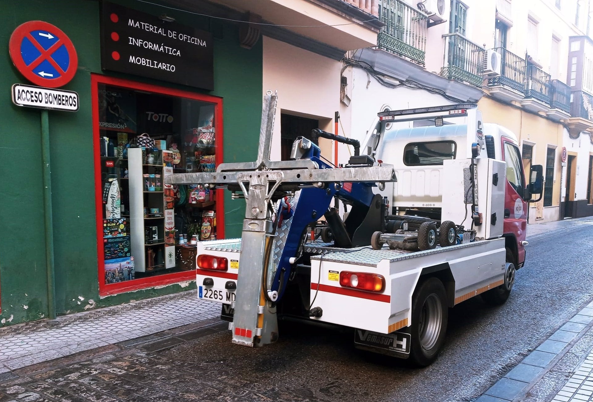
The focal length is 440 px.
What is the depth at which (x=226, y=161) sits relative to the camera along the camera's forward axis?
7.60 meters

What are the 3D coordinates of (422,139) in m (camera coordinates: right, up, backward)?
(1.90, 0.93, -6.61)

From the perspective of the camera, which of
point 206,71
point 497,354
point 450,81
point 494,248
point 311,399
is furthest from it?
point 450,81

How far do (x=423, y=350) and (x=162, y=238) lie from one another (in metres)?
4.48

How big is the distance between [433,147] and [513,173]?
1.31 metres

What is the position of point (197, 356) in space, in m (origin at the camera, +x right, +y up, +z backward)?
(-0.97, -1.53, -4.31)

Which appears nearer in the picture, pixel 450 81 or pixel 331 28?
pixel 331 28

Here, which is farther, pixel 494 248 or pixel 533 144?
pixel 533 144

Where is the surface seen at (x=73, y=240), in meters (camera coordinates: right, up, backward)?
(-2.83, -0.50, -5.56)

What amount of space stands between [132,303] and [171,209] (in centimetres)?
162

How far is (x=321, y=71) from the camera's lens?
936cm

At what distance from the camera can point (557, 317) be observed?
18.6ft

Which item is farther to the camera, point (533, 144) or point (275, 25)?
point (533, 144)

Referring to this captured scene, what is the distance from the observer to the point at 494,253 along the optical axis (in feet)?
18.1

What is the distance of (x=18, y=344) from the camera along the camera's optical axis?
15.1ft

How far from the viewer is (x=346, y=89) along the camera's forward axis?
400 inches

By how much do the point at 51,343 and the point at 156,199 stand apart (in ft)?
8.97

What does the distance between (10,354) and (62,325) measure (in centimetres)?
84

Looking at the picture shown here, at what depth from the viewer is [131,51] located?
6.04 m

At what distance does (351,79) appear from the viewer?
1026 centimetres

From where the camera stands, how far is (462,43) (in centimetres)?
1422

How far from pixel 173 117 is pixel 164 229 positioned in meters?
1.80

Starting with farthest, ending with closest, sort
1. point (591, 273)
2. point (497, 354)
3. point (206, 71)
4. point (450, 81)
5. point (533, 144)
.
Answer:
point (533, 144) > point (450, 81) > point (591, 273) > point (206, 71) > point (497, 354)
